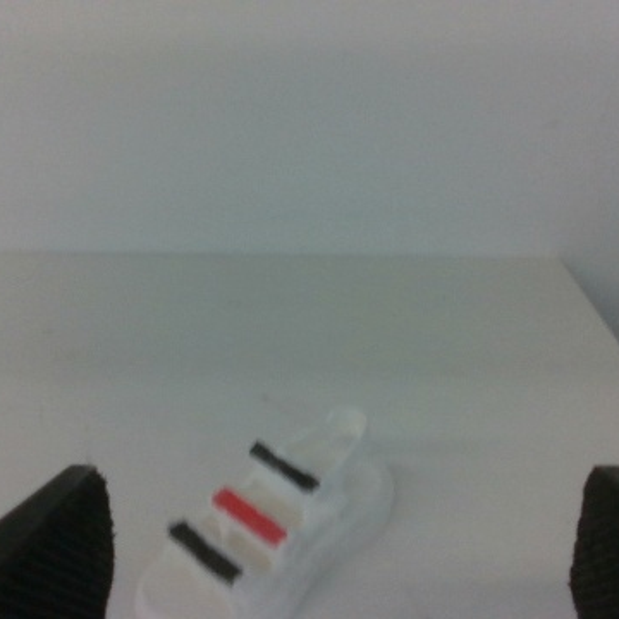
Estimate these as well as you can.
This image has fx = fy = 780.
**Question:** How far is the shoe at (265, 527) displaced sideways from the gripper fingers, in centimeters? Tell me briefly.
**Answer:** From here, 2.5 centimeters left.

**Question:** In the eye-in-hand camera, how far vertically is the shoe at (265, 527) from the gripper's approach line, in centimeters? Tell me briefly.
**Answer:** Offset is 11.9 centimeters down.

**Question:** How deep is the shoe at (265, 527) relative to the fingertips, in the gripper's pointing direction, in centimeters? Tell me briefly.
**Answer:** 16.2 centimeters or so.

